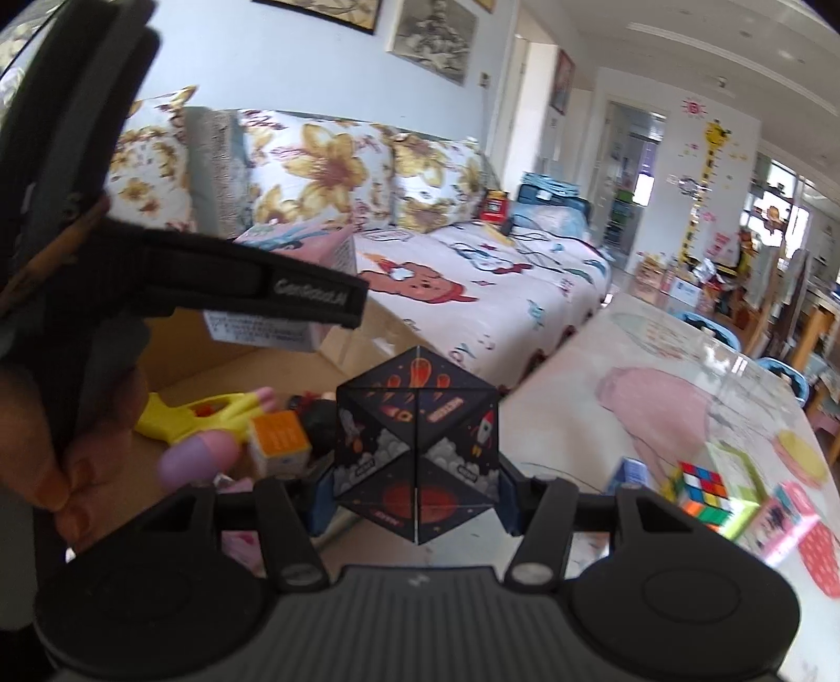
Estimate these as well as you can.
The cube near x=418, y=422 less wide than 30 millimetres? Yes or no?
no
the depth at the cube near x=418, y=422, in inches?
4.3
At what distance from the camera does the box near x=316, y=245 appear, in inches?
7.8
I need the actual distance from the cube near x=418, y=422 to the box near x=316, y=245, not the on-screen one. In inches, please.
5.2
